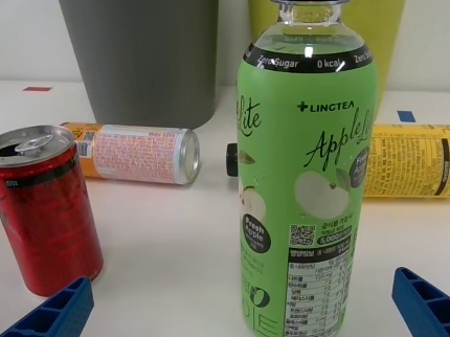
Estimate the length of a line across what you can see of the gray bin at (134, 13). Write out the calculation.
Physical span ≈ 16.6 cm
Edges: (64, 20), (216, 24)
Span in pixels = √((216 - 64)² + (24 - 20)²) = 152 px
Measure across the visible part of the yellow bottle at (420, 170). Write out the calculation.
Physical span ≈ 6.3 cm
Edges: (420, 125), (420, 199)
Span in pixels = 199 - 125 = 74 px
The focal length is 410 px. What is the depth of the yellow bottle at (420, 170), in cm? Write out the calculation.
Distance = focal length × physical span / span in pixels = 410 × 6.3 / 74 = 34.9 cm
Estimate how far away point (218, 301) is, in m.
0.269
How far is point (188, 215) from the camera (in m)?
0.353
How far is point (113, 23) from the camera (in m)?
0.410
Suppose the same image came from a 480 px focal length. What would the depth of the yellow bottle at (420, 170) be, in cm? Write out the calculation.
Distance = focal length × physical span / span in pixels = 480 × 6.3 / 74 = 40.9 cm
